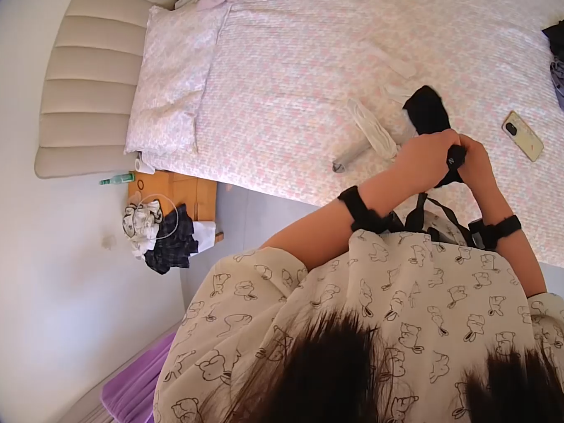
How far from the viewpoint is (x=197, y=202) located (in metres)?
1.359

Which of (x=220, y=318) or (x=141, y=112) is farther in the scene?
(x=141, y=112)

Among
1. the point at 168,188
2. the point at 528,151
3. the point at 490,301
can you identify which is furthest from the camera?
the point at 168,188

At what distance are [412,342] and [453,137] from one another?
0.897 ft

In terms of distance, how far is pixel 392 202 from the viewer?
0.284 meters

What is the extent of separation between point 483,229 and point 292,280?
0.303 metres

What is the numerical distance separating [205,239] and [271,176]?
2.472 ft

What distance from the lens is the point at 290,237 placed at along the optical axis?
1.076 ft

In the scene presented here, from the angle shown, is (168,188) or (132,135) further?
(168,188)

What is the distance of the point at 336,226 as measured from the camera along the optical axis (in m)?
0.302

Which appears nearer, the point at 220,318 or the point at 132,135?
the point at 220,318

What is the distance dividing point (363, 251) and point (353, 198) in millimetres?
79

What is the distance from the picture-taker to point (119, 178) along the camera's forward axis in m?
1.179

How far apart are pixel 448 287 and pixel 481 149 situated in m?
0.242

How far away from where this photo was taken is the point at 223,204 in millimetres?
1594

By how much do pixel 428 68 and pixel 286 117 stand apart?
472 mm

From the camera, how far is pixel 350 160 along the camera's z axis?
71.7 centimetres

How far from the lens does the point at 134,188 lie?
4.127 feet

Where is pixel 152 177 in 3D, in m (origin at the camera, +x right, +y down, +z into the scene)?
(-0.669, -0.166, 1.170)

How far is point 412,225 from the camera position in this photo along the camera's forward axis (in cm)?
33.2

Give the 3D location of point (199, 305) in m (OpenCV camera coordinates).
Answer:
(-0.088, 0.095, 0.241)

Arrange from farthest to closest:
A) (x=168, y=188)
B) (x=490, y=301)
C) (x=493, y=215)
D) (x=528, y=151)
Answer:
(x=168, y=188) → (x=528, y=151) → (x=493, y=215) → (x=490, y=301)

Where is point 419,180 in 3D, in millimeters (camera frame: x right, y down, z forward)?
(166, -38, 276)
